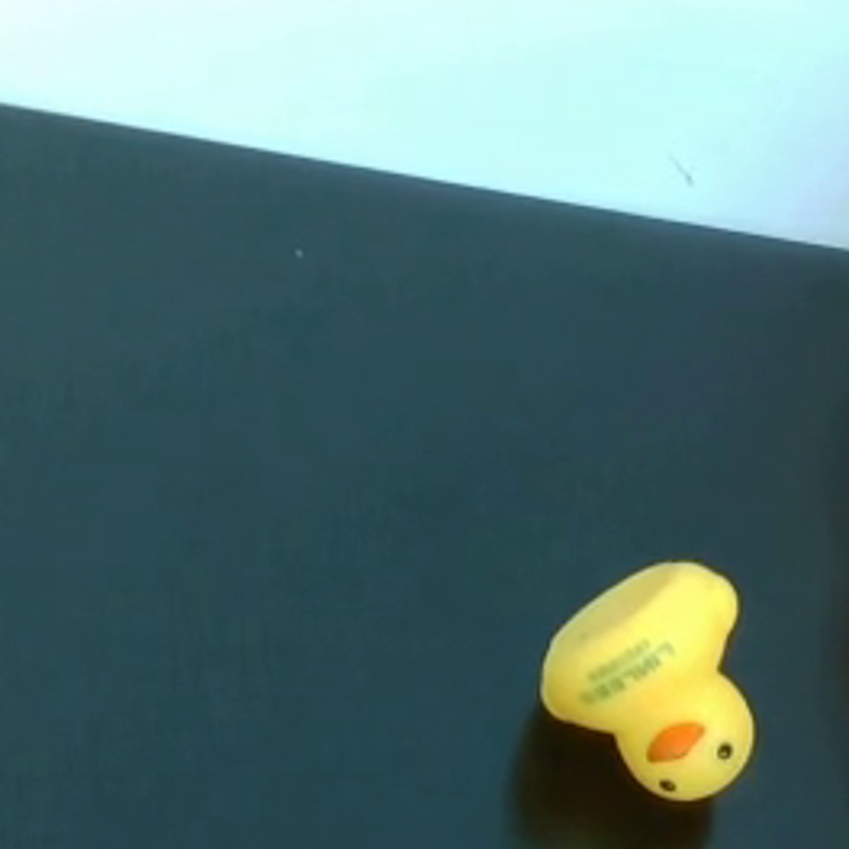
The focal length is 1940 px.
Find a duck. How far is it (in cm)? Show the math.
Location: (631, 670)
Edges: (586, 606), (753, 736)
Size in pixels = √((753 - 586)² + (736 - 606)²) = 212 px
Real size ≈ 4.9 cm
Distance = focal length · real size / size in pixels = 1940 · 4.9 / 212 = 44.8 cm
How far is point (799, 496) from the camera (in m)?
0.541
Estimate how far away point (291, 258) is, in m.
0.562
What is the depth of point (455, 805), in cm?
42.7
